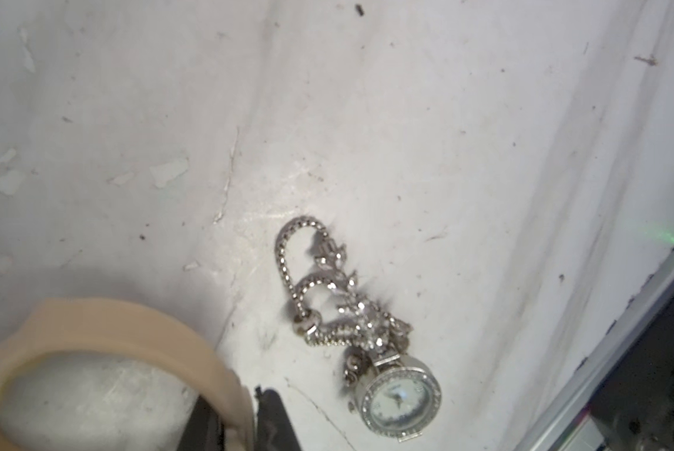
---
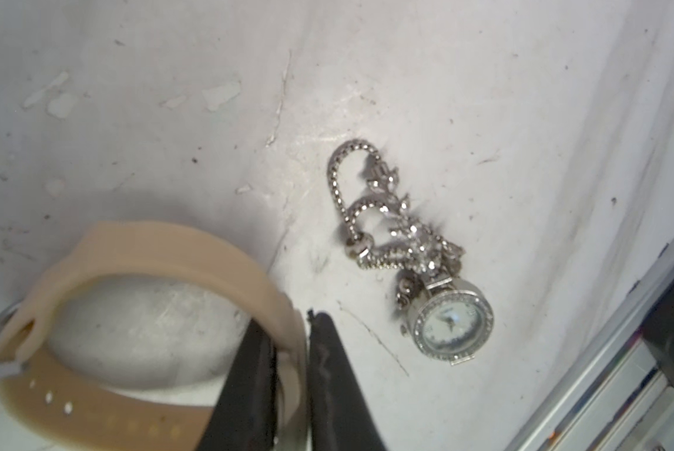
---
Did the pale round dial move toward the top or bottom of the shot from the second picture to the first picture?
bottom
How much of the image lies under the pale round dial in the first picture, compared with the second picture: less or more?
less
